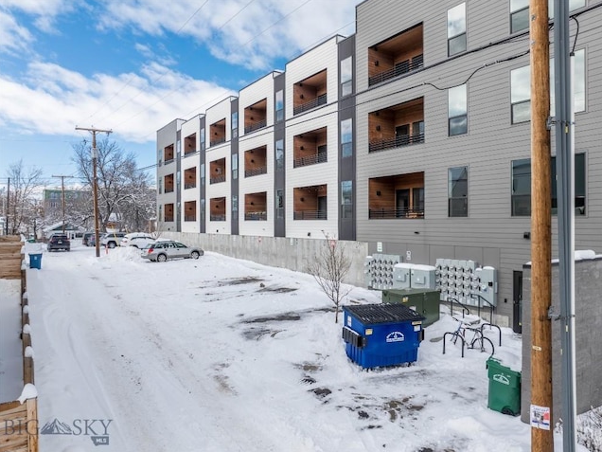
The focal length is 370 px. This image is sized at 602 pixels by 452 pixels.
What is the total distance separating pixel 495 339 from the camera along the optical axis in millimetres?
11036

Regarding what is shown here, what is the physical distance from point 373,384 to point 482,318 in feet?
24.6

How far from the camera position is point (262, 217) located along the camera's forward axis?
27944mm

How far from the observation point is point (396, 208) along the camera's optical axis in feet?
63.0

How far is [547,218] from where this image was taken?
456 cm

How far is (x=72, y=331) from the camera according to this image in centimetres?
1096

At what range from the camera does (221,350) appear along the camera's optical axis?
31.7 ft

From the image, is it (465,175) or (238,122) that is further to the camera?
(238,122)

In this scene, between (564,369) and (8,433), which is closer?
(8,433)

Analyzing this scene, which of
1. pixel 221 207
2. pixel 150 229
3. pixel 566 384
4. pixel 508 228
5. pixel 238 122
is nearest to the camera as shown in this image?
pixel 566 384

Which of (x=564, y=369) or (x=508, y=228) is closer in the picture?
(x=564, y=369)

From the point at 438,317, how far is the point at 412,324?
13.1 feet

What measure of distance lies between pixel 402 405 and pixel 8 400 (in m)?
7.30

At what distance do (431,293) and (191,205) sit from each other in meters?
33.0

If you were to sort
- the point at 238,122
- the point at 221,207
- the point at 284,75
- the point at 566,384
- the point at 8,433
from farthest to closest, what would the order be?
the point at 221,207, the point at 238,122, the point at 284,75, the point at 566,384, the point at 8,433

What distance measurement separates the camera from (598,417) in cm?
643

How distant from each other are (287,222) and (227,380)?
17.4 meters

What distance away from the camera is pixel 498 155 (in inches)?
523

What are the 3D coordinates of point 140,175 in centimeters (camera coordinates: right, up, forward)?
(-3014, 942, 6915)

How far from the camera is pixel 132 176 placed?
63.5 meters

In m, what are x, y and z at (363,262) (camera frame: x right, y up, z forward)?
(3.17, -1.86, 18.62)

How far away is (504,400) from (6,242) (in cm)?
2190

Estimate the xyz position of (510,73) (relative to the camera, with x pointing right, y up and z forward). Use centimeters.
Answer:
(731, 531, 1287)
